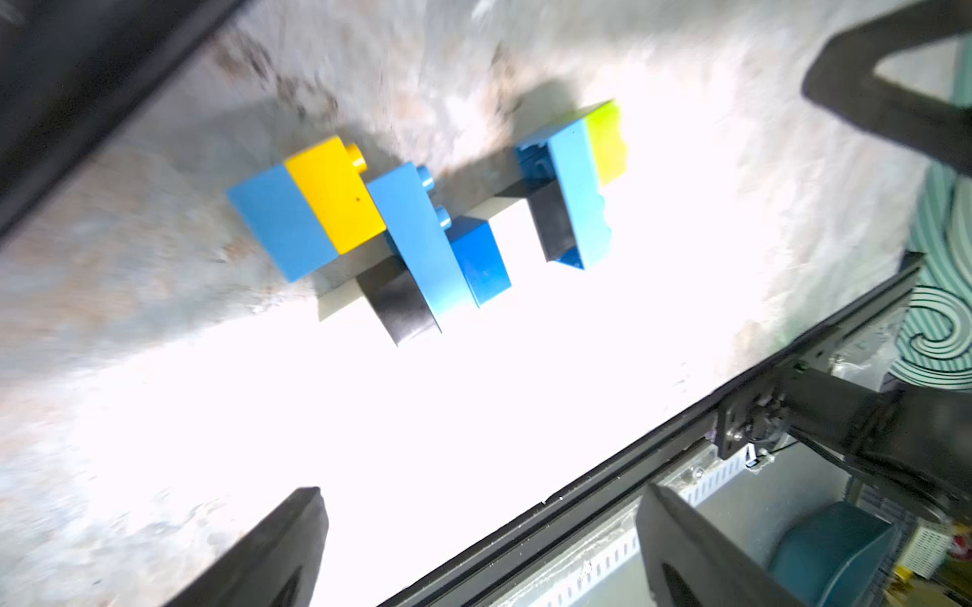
Give me the side offset to the yellow studded plastic brick seen at column 325, row 169, measured from the fingertips. A rough figure will do.

0.05 m to the left

how far do the fingers have to go forward to get to the yellow studded plastic brick seen at column 325, row 169
A rough figure will do.

about 0.06 m

